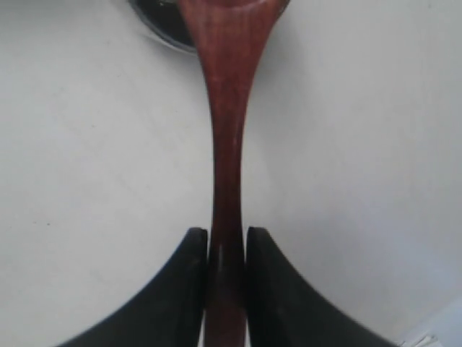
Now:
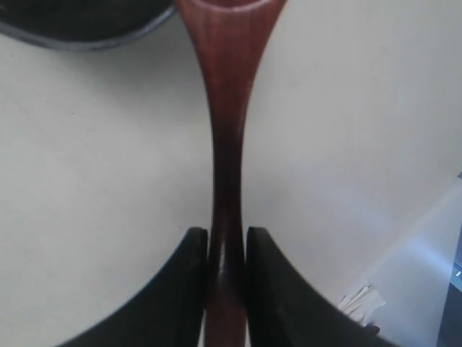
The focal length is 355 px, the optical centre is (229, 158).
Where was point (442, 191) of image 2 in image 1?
out of view
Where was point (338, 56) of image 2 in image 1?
[400, 89]
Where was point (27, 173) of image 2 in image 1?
[138, 155]
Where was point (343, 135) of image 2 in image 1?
[404, 164]
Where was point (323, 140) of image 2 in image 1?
[383, 166]
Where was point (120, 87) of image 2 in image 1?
hidden
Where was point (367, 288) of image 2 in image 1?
[429, 338]
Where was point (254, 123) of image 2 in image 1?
[317, 141]
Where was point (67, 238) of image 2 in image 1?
[156, 215]
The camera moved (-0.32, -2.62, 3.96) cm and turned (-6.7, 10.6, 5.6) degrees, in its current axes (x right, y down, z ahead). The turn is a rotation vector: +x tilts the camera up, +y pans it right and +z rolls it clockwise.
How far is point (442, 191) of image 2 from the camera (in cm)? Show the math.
In image 1: out of view, so can't triangulate
Estimated depth ≈ 52.1 cm
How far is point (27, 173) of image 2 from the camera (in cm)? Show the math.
In image 1: (138, 155)
Lens distortion: small
With the camera's turn undone = (138, 155) rotated by (6.7, -10.6, -5.6) degrees = (61, 125)
Shift in y = 125 - 173 = -48 px
Pixels from centre = 125 - 158 = -33 px
Depth = (focal length · move down - pixels from centre · move ahead) / shift = (355 · (-2.62) - (-33) · 3.96) / (-48) = (-930.1 - (-130.68)) / (-48) = -799.42 / (-48) = 16.7 cm
